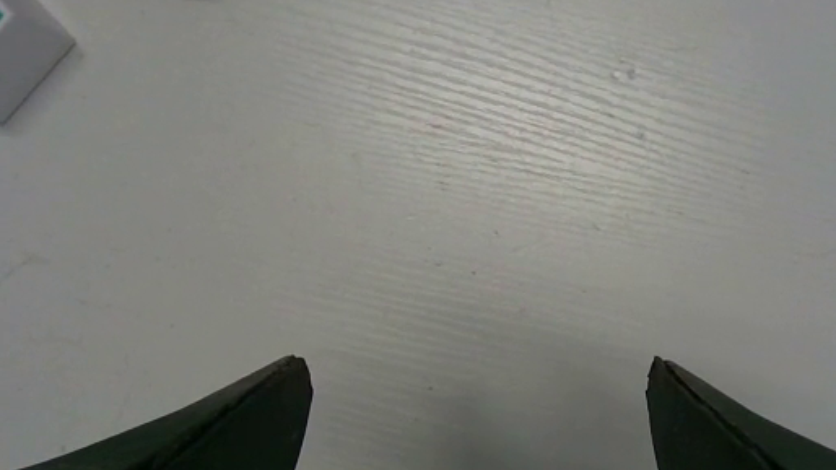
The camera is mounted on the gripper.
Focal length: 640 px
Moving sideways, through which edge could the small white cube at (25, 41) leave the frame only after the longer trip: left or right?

right

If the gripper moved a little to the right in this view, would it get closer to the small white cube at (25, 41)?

no

